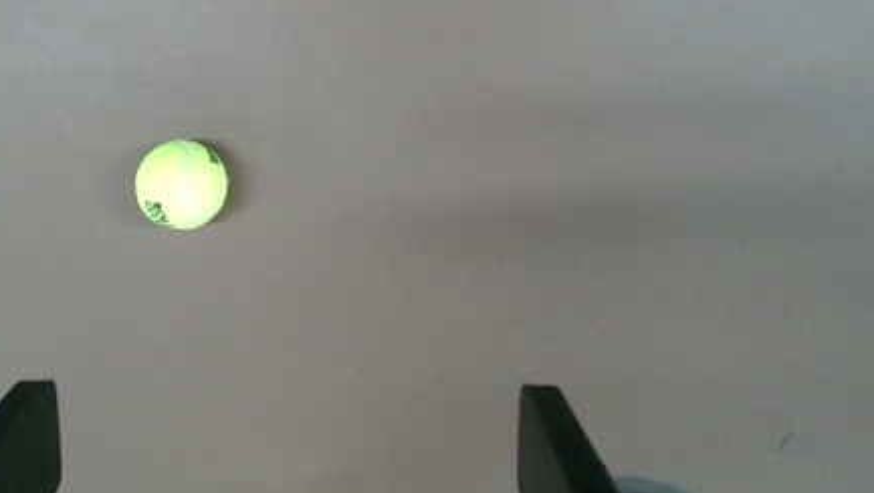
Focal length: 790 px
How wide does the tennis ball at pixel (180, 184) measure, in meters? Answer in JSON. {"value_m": 0.068}
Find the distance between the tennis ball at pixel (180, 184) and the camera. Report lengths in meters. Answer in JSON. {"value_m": 0.578}
